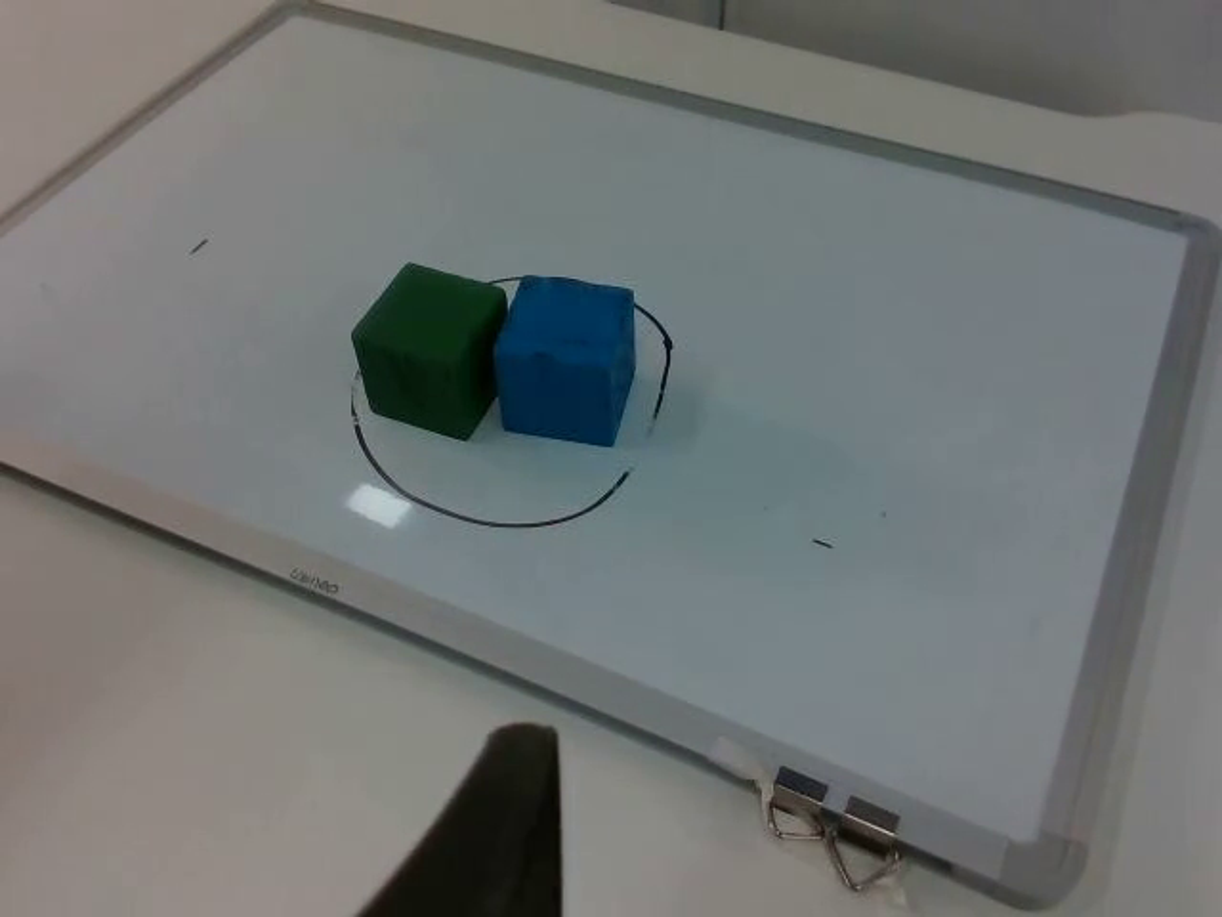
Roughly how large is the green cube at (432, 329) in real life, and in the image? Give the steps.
True size ~ 6.7 cm
Opposite edges: (408, 423), (448, 273)
Apparent size = sqrt((448 - 408)**2 + (423 - 273)**2) = 155 px
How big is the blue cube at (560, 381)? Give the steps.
True size ~ 6.7 cm
Opposite edges: (552, 436), (577, 281)
Apparent size = sqrt((577 - 552)**2 + (436 - 281)**2) = 157 px
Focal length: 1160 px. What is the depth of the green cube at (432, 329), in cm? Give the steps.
Distance from the camera = focal length * true size / apparent size = 1160 * 6.7 / 155 = 50.1 cm
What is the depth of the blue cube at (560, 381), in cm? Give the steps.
Distance from the camera = focal length * true size / apparent size = 1160 * 6.7 / 157 = 49.5 cm
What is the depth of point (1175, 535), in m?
0.477
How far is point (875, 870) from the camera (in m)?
0.389
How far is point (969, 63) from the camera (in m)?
0.740
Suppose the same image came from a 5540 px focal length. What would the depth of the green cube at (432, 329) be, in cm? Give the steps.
Distance from the camera = focal length * true size / apparent size = 5540 * 6.7 / 155 = 239.5 cm
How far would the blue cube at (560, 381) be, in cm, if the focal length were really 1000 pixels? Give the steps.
Distance from the camera = focal length * true size / apparent size = 1000 * 6.7 / 157 = 42.7 cm
